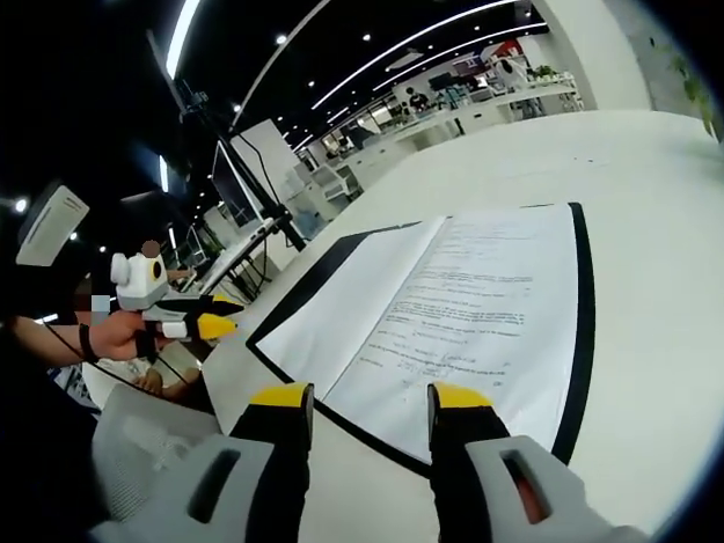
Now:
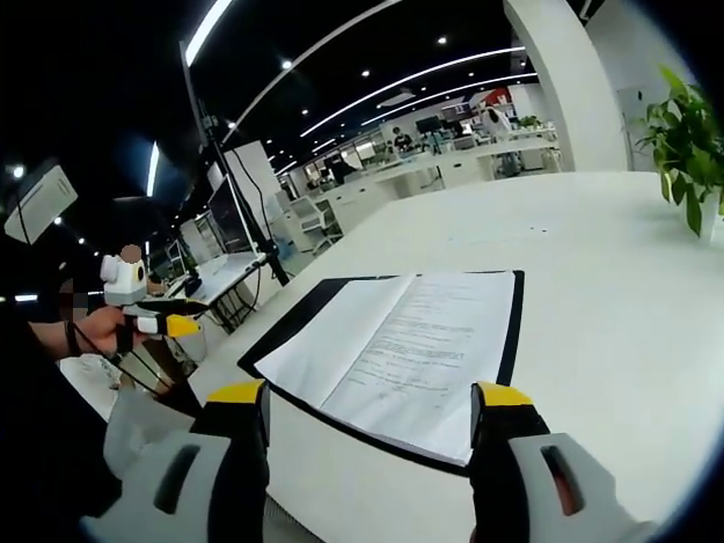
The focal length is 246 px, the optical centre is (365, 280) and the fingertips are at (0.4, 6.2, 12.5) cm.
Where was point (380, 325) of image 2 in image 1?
[404, 281]
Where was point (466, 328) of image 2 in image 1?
[522, 277]
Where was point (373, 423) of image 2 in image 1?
[392, 427]
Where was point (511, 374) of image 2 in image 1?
[593, 337]
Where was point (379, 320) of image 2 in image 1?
[403, 274]
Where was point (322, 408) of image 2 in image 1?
[325, 400]
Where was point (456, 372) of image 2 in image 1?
[516, 343]
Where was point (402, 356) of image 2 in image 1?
[435, 321]
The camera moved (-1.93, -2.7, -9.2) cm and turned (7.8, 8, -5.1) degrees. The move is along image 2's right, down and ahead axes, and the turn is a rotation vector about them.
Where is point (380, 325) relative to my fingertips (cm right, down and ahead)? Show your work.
Same point in image 1: (404, 281)
Lens distortion: small
With the camera's turn undone = (404, 281) rotated by (-7.8, -8, 5.1) degrees = (368, 316)
Shift in x = 368 - 380 = -12 px
Pixels from centre = 368 - 365 = 3 px
Depth = (focal length * move right - pixels from centre * move ahead) / shift = (246 * (-1.93) - 3 * (-9.2)) / (-12) = (-474.78 - (-27.6)) / (-12) = -447.18 / (-12) = 37.3 cm
Right of the camera = (x - centre x) * depth / focal length = (380 - 365) * 37.3 / 246 = 2.3 cm
Down from the camera = (y - centre y) * depth / focal length = (325 - 280) * 37.3 / 246 = 6.8 cm
Offset = (right, down, depth) - fingertips = (2.3, 6.8, 37.3) - (0.4, 6.2, 12.5) = (1.9, 0.6, 24.8) cm
Is that point where the fingertips would close? no
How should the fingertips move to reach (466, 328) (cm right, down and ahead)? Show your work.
Same point in image 1: (522, 277)
Lens distortion: too large to triangulate
Estimated depth: about 29.6 cm
Right of the camera: about 13.1 cm
Down from the camera: about 6.2 cm
Offset = (right, down, depth) - fingertips = (13.1, 6.2, 29.6) - (0.4, 6.2, 12.5) = (12.7, 0.0, 17.1) cm
Is that point where the fingertips would close? no
